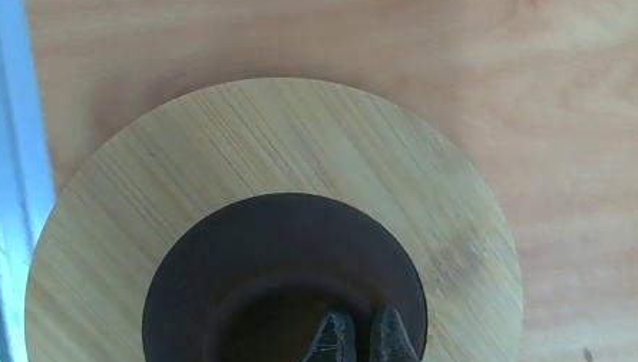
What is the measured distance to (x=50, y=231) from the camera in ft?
0.463

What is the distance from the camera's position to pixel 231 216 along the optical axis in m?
0.140

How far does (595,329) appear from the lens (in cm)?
16.6

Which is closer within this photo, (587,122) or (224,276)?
(224,276)

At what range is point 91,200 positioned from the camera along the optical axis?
0.141m

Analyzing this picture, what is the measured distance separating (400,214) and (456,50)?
44mm

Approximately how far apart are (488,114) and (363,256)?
0.166 ft

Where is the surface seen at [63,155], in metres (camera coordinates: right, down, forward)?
(-0.062, -0.006, 0.158)

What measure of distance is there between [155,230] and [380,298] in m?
0.053

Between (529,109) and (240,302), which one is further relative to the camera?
(529,109)

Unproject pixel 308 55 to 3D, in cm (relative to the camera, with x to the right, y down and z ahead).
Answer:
(-0.2, -3.0, 15.6)

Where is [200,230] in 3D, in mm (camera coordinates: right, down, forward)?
(-26, 11, 140)

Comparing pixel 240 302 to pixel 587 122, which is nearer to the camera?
pixel 240 302

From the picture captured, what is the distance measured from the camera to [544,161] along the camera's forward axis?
0.526 ft

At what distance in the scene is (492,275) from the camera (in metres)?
0.152

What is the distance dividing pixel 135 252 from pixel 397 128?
0.217ft

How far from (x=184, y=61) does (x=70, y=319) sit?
0.216 ft

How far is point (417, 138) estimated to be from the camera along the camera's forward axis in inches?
5.78

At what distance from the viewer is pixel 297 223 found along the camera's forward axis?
0.140 metres

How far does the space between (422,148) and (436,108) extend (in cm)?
1.6

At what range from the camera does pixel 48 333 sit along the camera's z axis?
14.3cm
